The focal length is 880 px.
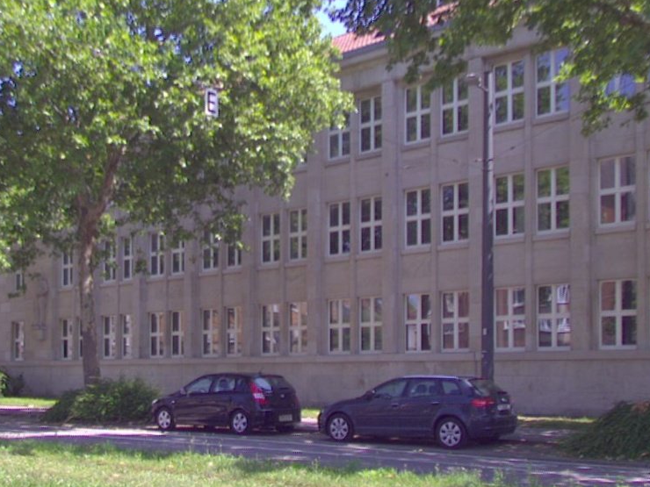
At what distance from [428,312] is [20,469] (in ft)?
77.1

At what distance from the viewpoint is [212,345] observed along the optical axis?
35.9 meters

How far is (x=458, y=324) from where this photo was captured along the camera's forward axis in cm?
3390

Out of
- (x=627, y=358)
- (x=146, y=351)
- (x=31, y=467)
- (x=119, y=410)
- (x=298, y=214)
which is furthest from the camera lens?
(x=146, y=351)

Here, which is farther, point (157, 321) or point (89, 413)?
point (157, 321)

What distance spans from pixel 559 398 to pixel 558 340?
641 centimetres

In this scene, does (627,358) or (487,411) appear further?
(627,358)

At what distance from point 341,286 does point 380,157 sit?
4624mm

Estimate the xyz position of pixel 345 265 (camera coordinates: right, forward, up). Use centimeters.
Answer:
(72, 3198, -78)

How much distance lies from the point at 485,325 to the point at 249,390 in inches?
424

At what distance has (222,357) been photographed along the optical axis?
3471cm

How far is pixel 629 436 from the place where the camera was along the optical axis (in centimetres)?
1522

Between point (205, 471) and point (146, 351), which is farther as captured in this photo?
point (146, 351)

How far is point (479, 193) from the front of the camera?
2875 cm

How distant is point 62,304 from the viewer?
42.0 m

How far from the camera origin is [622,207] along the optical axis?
87.2 feet

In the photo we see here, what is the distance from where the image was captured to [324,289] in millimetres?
32427

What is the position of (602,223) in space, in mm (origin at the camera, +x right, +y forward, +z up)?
(7950, 26559, 499)

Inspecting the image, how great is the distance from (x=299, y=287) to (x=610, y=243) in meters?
11.5

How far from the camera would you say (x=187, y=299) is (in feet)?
119

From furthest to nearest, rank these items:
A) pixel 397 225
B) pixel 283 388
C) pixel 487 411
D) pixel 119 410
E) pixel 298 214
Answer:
pixel 298 214 → pixel 397 225 → pixel 119 410 → pixel 283 388 → pixel 487 411

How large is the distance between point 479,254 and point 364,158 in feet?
19.3

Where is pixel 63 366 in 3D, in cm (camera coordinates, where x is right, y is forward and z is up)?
(-1262, 4100, -571)
